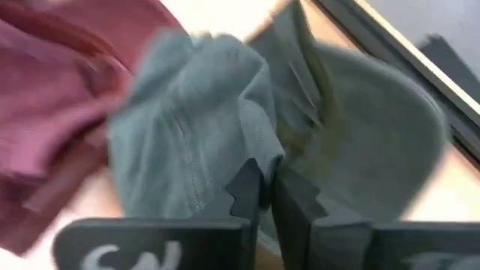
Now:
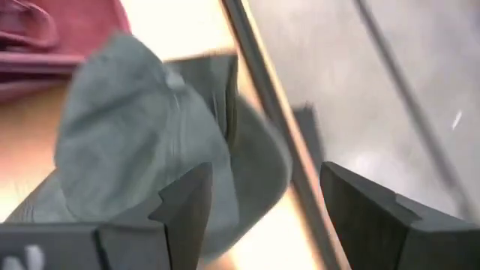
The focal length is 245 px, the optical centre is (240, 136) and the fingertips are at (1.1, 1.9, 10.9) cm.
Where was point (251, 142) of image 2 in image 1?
[361, 96]
